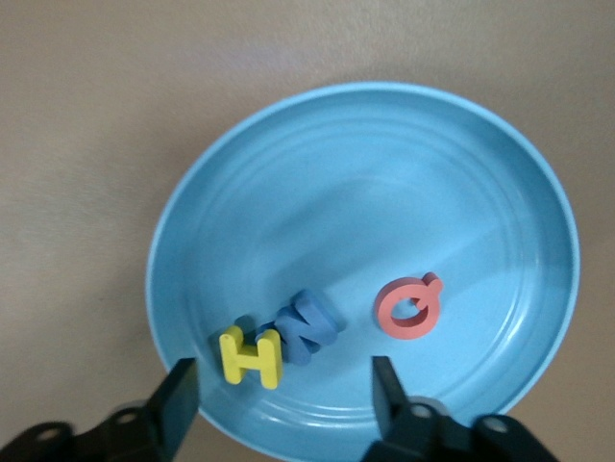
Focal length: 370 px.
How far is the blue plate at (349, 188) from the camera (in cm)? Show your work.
Actual span ≈ 19.1 cm
Opposite edges: (152, 334), (566, 200)
Apparent span = √((566 − 152)² + (334 − 200)²) = 435 px
Distance = focal length × actual span / apparent span = 370 × 19.1 / 435 = 16.2 cm
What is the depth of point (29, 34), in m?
0.154
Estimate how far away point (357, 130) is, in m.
0.158
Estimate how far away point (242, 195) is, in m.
0.168
